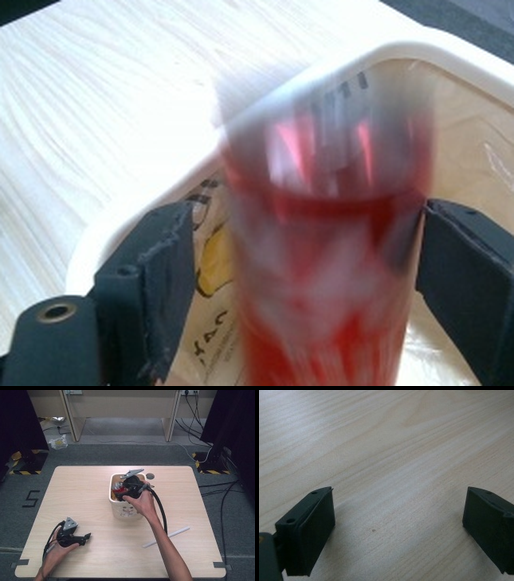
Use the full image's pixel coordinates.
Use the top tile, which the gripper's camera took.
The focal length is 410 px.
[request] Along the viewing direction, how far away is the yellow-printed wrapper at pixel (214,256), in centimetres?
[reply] 17.2 centimetres
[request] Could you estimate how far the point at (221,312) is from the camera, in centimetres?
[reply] 21.5 centimetres
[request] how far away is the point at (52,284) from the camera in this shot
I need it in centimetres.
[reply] 25.7 centimetres
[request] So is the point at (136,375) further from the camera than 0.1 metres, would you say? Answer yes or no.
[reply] No
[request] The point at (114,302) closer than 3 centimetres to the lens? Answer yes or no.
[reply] No
